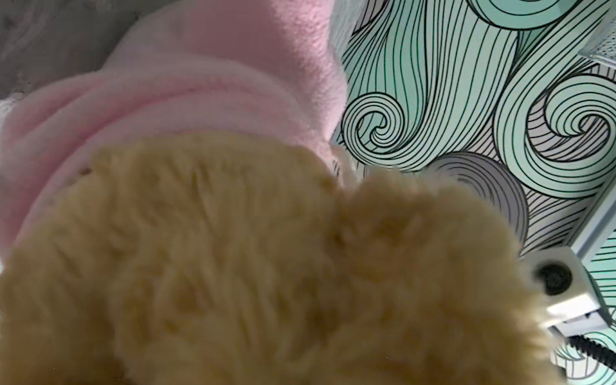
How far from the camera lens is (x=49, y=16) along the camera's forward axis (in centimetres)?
16.9

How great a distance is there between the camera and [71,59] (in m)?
0.190

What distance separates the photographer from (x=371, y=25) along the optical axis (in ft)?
2.300

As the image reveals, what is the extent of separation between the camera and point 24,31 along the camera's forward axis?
161 millimetres

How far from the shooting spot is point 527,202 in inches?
27.92

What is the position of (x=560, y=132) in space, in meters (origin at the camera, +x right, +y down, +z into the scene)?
(0.355, -0.084, 0.671)

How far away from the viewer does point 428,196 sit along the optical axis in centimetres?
7.7

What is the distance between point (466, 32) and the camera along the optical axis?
669mm

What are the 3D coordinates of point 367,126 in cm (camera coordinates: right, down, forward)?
(9.6, -10.7, 75.0)

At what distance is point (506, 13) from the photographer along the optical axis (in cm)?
64.8

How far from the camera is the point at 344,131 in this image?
76.3cm
